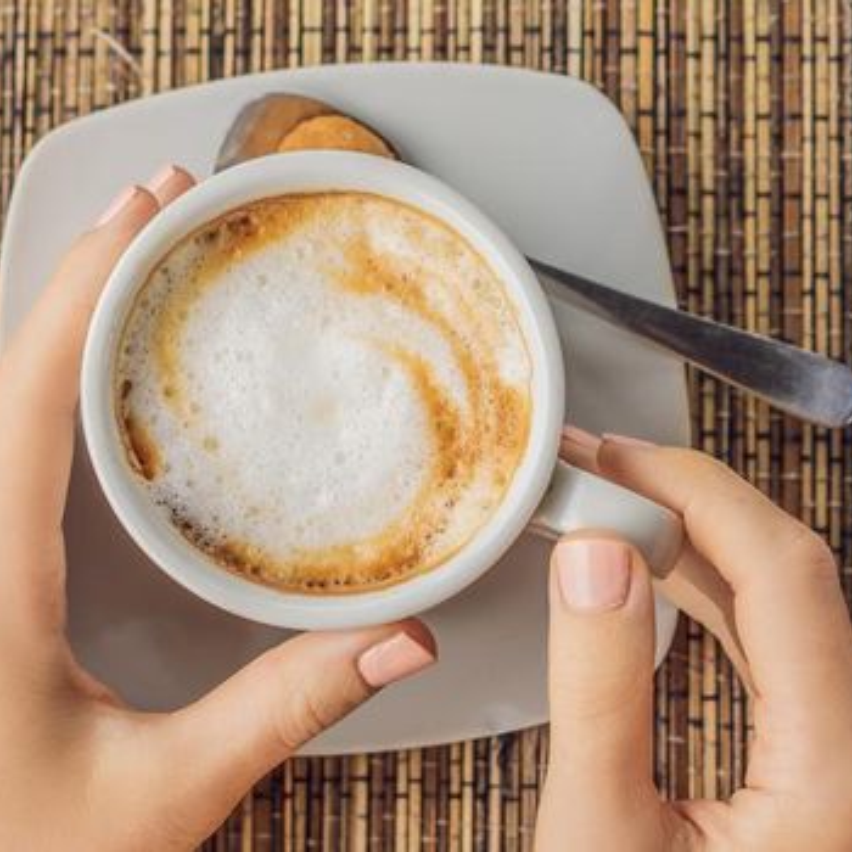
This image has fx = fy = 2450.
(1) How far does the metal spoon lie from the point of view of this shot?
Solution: Approx. 491mm
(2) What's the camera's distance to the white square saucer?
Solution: Approx. 504mm
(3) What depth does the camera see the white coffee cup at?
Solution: Approx. 442mm
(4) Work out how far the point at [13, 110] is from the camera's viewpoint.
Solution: Approx. 555mm
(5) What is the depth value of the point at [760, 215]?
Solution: Approx. 549mm
